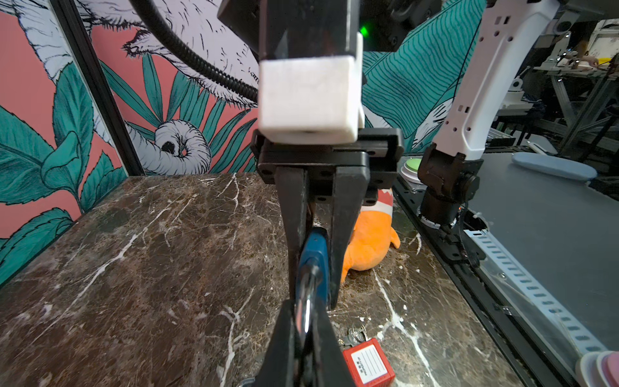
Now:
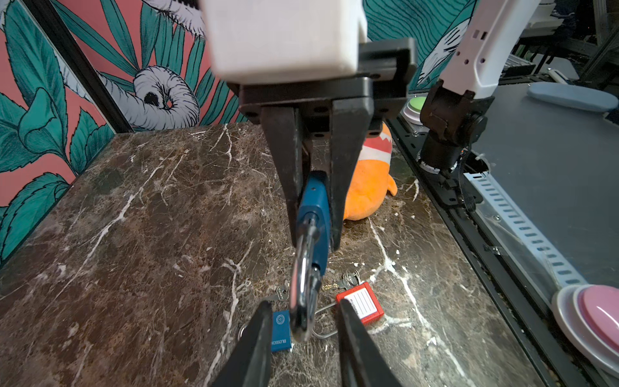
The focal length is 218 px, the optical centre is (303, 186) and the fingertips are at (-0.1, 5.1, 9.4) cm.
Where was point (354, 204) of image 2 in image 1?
[359, 254]
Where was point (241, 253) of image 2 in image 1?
[241, 300]
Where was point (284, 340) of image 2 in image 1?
out of view
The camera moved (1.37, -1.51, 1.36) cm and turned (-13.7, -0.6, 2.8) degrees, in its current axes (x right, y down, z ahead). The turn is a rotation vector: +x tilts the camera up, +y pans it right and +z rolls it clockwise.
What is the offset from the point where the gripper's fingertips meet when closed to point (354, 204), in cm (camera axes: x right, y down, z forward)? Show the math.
Match in image 1: (359, 254)
Lens distortion: small
Without the rotation = (359, 254) rotated by (13.7, 0.6, -2.8) degrees = (361, 197)
Disparity in x = 361 - 354 = 7 px, too small to triangulate
Depth: about 33.4 cm
Right of the camera: about 8.0 cm
Down from the camera: about 2.6 cm
From the fingertips = (right, down, depth) - fingertips = (8.0, 2.6, 33.4) - (-0.1, 5.1, 9.4) = (8.1, -2.5, 24.0) cm
Between the fingers? no
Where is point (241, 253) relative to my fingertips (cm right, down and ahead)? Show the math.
Match in image 1: (241, 300)
Lens distortion: small, but non-square pixels can throw off triangulation
Depth: about 33.6 cm
Right of the camera: about -9.4 cm
Down from the camera: about 9.6 cm
From the fingertips = (right, down, depth) - fingertips = (-9.4, 9.6, 33.6) - (-0.1, 5.1, 9.4) = (-9.3, 4.5, 24.2) cm
Between the fingers? no
